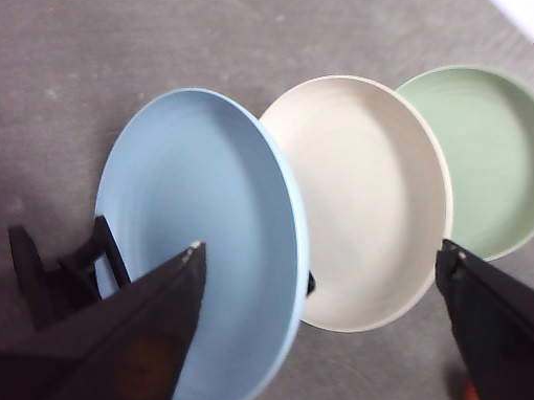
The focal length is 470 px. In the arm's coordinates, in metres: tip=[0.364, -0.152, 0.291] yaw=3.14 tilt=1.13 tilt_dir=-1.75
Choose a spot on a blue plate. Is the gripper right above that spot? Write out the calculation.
Blue plate: at (195, 171)
Where the gripper would land: below the picture
Gap right in the picture ≈ -0.037 m
Gap up in the picture ≈ 0.146 m
Picture right, in the arm's axes = (cos(yaw), sin(yaw)) = (cos(3.14), sin(3.14)) = (-1.000, 0.002)
Picture up, in the arm's axes = (-sin(yaw), cos(yaw)) = (-0.002, -1.000)
Move = gap right * picture right + gap up * picture up = -0.037 * (-1.000, 0.002) + 0.146 * (-0.002, -1.000) = (0.037, -0.146) m
Target = tip + move = (0.364, -0.152) + (0.037, -0.146) = (0.401, -0.298) m
Distance to move = sqrt(0.037^2 + (-0.146)^2) = 0.151 m
Lined up (within 0.02 m)? 0.151 >= 0.02, so no
